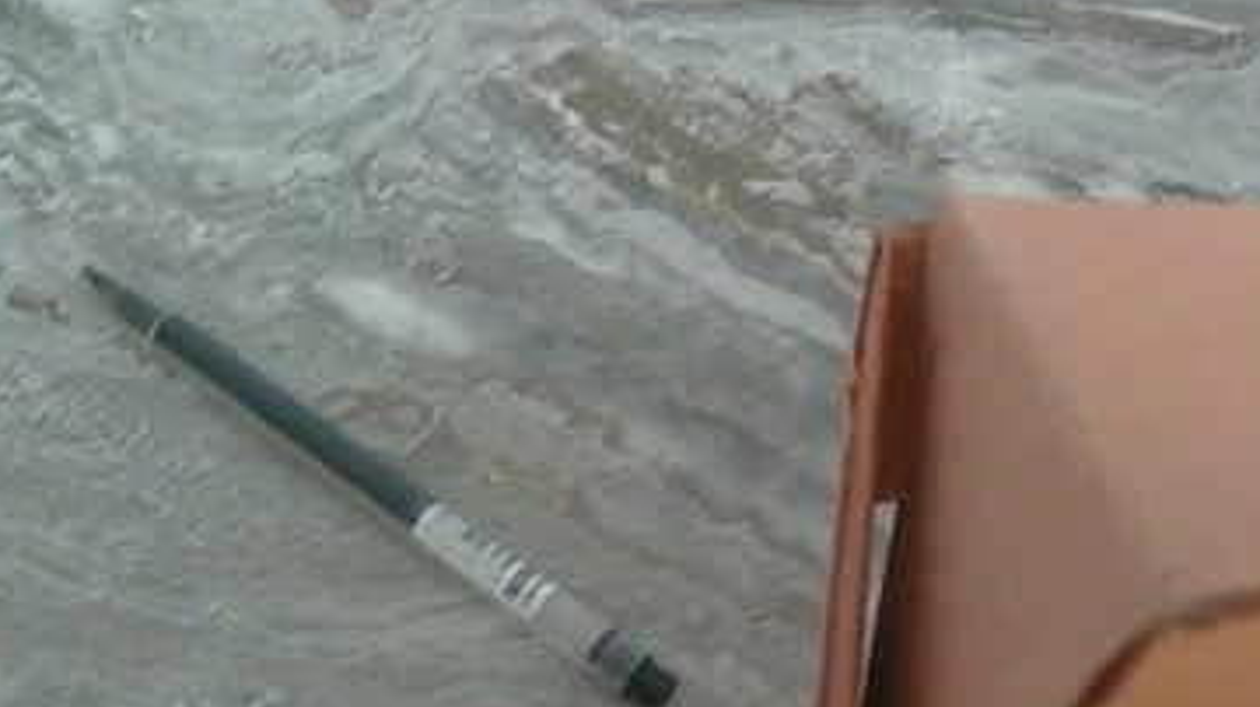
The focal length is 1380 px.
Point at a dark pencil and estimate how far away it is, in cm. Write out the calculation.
Pixel: (379, 491)
Opposite edges: (86, 267), (669, 698)
Size in the image = √((669 − 86)² + (698 − 267)²) = 725 px
Physical size ≈ 13.3 cm
Distance = focal length × physical size / size in the image = 1380 × 13.3 / 725 = 25.3 cm
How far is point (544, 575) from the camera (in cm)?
24.6
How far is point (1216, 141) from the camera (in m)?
0.39
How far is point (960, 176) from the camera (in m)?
0.34
